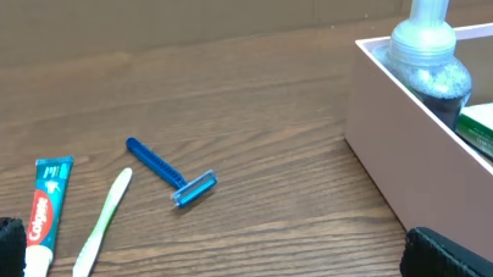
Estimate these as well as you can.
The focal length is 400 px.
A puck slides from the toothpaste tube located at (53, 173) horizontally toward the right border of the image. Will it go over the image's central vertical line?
Yes
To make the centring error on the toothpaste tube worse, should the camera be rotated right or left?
Right
